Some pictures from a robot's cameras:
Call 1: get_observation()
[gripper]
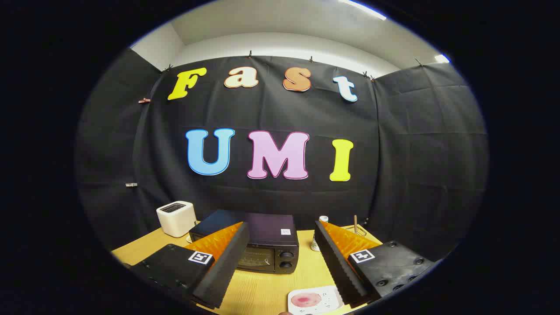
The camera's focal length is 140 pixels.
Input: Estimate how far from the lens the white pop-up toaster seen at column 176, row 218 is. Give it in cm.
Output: 45.8
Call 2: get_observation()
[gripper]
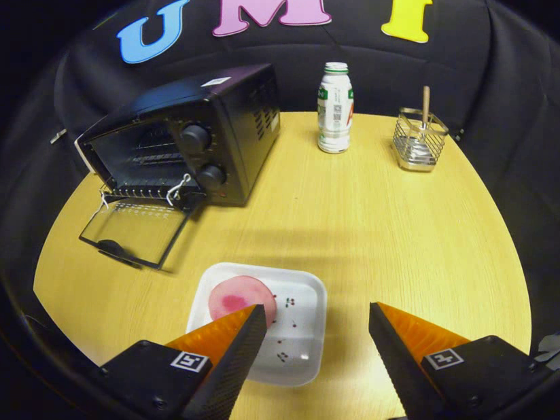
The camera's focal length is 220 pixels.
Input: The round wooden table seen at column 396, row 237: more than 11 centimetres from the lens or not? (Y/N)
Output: Y.
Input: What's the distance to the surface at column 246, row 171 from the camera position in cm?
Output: 30.9
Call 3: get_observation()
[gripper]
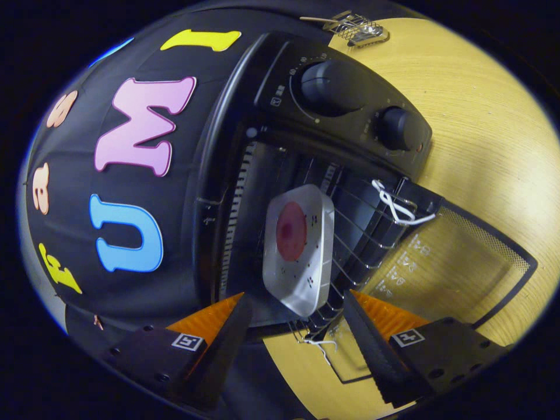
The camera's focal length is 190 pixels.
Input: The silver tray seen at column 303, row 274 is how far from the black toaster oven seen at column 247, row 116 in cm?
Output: 18.0
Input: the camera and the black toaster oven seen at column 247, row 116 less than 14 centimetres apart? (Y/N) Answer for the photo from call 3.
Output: Y.
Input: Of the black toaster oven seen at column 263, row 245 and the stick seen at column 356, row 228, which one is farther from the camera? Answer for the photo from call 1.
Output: stick
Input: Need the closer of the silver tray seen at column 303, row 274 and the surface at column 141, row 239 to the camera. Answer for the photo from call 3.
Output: silver tray seen at column 303, row 274
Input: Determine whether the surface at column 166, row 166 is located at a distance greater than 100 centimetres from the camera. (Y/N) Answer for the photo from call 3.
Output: N.
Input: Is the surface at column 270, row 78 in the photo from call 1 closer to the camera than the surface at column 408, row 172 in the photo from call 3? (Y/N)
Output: N.
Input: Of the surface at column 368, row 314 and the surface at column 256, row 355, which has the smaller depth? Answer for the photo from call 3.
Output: surface at column 368, row 314
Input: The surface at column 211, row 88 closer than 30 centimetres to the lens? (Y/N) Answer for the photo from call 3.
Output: N.
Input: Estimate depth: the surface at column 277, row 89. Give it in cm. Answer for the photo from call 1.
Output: 83.5
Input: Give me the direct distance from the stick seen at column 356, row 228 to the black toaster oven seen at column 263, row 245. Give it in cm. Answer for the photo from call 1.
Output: 45.9
